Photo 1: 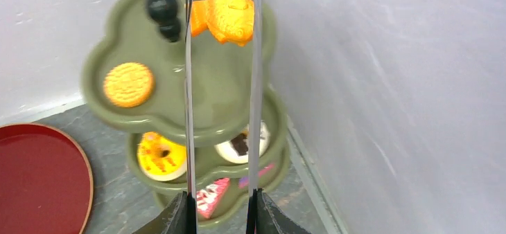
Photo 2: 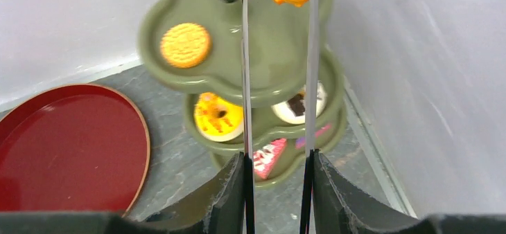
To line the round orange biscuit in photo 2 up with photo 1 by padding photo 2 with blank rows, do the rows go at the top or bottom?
Top.
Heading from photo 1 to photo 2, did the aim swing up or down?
Down.
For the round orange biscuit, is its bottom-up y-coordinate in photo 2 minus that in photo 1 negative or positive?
Positive.
